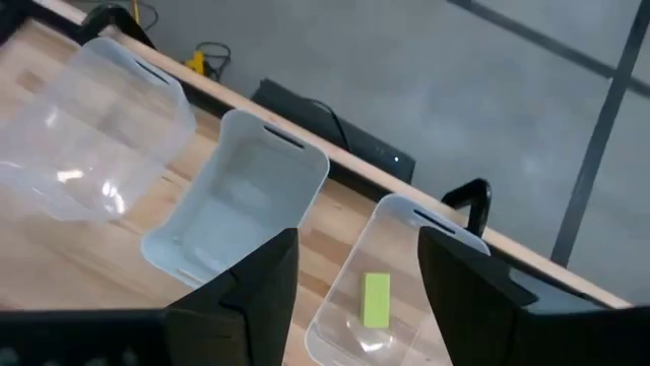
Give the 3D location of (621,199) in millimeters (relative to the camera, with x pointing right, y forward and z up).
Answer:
(1260, 1419, -68)

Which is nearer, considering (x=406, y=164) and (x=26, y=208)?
(x=26, y=208)

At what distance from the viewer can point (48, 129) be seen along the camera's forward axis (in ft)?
1.476

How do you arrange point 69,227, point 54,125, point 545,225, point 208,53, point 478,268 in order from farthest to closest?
point 208,53 → point 545,225 → point 54,125 → point 69,227 → point 478,268

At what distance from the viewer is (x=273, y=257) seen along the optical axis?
0.269 ft

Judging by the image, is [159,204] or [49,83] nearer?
[159,204]

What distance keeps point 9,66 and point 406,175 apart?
0.770 meters

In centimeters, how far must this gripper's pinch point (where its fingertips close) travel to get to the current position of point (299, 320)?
33.8

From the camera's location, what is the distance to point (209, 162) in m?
0.398

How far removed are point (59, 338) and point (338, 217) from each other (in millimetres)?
410

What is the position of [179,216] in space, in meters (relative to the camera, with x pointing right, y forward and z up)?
(-0.179, 0.386, -0.038)

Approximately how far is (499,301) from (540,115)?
1.746 metres

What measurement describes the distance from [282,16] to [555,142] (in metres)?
1.382

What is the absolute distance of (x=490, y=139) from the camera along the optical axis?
4.759 feet

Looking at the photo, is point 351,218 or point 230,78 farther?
point 230,78

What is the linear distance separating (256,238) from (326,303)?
0.122m

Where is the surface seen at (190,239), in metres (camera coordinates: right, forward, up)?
(-0.181, 0.422, -0.071)

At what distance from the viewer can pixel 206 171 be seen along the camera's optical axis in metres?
0.404

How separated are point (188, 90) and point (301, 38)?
1.204 metres

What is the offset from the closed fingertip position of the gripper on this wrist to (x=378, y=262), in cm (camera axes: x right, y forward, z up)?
(5.1, 32.1, -8.4)

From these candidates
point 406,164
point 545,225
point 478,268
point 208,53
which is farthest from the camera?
point 208,53

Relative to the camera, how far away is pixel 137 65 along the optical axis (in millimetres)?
431

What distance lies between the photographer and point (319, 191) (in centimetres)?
44.8

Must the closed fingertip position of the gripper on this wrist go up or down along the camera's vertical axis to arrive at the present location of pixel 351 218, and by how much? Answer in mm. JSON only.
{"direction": "down", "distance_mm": 27}

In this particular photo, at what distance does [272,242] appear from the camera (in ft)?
0.308

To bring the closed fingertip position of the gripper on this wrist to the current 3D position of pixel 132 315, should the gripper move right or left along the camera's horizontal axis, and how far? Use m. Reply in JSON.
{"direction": "left", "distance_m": 0.032}

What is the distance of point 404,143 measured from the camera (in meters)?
1.422
